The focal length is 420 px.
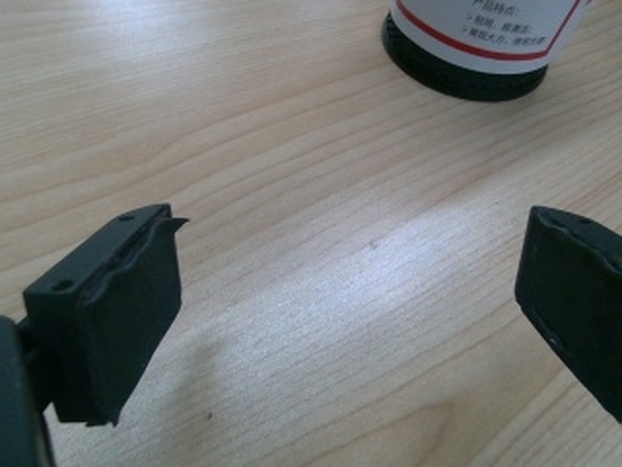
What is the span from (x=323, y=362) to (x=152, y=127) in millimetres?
112

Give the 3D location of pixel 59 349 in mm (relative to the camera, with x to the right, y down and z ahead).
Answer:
(-39, 18, 66)

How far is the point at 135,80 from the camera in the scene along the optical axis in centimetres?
18.1

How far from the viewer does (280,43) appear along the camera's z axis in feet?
0.660

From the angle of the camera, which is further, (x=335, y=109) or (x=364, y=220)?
(x=335, y=109)

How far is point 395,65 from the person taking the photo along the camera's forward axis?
0.655ft

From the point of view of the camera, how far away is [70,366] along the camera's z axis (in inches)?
2.61

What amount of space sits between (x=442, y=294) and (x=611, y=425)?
0.060 m

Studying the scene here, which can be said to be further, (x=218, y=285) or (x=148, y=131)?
(x=148, y=131)

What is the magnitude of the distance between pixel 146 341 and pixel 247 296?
0.053 m

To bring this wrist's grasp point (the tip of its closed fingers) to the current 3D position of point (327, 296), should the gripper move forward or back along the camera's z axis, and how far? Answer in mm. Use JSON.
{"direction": "forward", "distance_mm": 25}

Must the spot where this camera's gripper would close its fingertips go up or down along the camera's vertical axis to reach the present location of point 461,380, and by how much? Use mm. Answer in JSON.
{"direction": "down", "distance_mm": 42}

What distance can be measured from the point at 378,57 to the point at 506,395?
157 mm

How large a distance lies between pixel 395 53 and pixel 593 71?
10.6 cm

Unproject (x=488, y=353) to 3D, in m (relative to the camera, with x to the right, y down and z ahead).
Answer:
(0.056, 0.037, 0.129)

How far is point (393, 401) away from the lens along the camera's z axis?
0.120 m

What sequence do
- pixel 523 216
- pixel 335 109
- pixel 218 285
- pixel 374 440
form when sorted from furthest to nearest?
pixel 335 109, pixel 523 216, pixel 218 285, pixel 374 440

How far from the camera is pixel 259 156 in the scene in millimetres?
164

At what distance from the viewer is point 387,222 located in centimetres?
15.2

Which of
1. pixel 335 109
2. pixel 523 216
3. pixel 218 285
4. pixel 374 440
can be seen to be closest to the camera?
pixel 374 440

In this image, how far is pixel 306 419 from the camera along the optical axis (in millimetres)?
117

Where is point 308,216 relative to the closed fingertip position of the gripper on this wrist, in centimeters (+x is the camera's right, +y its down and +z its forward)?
(-1.4, -0.8, 4.0)

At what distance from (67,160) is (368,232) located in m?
0.113

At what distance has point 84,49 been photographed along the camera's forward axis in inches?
7.42

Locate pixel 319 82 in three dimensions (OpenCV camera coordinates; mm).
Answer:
(4, -68, 189)

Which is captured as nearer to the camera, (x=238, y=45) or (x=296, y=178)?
(x=296, y=178)

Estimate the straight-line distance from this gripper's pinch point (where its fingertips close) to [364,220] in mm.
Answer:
42
